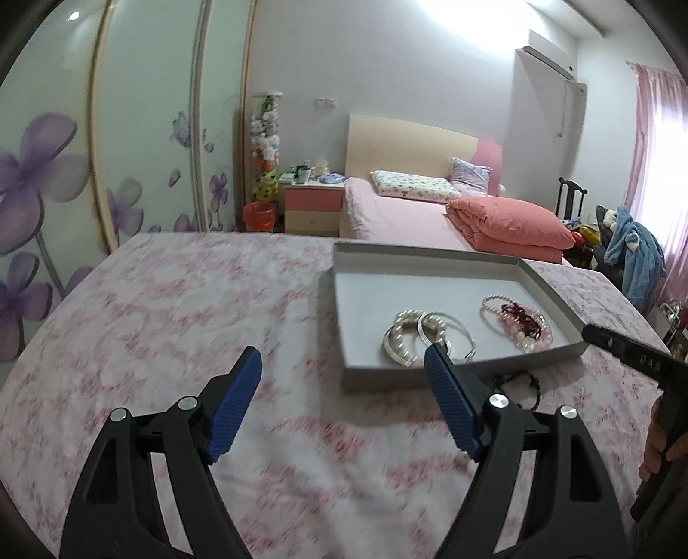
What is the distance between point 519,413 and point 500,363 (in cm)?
16.9

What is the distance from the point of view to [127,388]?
16.4 cm

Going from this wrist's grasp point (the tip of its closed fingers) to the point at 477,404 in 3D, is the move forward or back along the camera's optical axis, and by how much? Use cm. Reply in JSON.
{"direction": "back", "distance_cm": 6.0}

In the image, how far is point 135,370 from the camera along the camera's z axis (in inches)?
7.18

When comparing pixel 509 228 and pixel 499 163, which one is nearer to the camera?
pixel 509 228

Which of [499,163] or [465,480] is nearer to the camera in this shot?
[465,480]

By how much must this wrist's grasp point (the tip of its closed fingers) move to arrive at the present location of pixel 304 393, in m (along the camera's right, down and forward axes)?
(-0.031, 0.057, 0.069)

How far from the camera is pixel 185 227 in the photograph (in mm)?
1260

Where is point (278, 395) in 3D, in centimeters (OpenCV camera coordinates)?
(-5.2, 9.3, 19.4)

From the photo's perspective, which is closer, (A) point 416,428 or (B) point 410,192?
(A) point 416,428

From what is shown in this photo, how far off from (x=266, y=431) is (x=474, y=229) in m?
1.409

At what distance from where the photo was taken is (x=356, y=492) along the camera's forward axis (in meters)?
0.133

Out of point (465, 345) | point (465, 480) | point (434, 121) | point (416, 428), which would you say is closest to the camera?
point (465, 480)

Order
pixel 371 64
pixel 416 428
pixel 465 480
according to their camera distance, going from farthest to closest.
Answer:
pixel 371 64
pixel 416 428
pixel 465 480

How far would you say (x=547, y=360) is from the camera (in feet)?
0.713

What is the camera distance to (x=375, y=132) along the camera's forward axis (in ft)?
6.385

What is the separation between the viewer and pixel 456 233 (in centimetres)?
138.7

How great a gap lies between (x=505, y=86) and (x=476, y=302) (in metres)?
2.742

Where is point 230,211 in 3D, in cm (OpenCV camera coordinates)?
(-89.0, -53.6, 191.6)

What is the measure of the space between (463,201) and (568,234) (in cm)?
70.0

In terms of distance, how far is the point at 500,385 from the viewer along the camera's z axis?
0.688 feet

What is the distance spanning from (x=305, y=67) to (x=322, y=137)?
0.672 m

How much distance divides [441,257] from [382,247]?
95mm

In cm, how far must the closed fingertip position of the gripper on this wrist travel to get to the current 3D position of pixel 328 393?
9.2

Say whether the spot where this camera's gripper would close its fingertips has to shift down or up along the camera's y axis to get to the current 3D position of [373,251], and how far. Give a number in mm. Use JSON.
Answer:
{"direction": "up", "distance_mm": 74}

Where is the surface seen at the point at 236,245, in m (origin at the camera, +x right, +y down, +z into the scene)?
(-0.172, -0.055, 0.401)

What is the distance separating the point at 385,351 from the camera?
246mm
